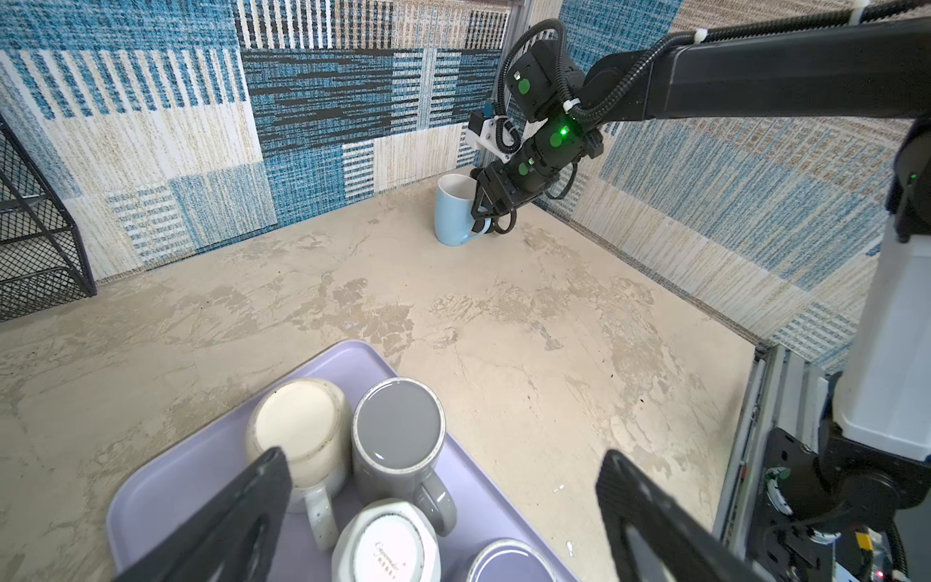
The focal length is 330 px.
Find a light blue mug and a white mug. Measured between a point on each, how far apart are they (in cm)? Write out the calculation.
Light blue mug: at (454, 221), depth ~ 57.6 cm
White mug: at (386, 546), depth ~ 21.2 cm
Difference across the image ~ 26.5 cm
Depth difference = 57.6 - 21.2 = 36.4 cm
Total distance = sqrt(difference across the image**2 + depth difference**2) = sqrt(26.5**2 + 36.4**2) = 45.0 cm
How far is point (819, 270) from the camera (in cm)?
52.1
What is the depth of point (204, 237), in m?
0.52
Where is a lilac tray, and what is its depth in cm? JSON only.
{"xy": [185, 476], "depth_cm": 31.0}
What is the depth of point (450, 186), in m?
0.60
